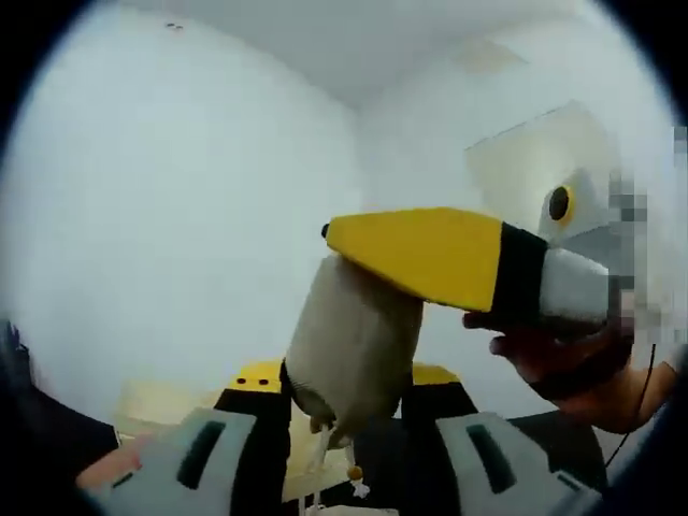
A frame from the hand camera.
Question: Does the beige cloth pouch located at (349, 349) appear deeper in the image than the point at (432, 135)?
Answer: no

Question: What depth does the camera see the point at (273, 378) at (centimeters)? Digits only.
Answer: 8.3

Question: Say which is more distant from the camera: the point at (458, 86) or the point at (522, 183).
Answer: point at (458, 86)

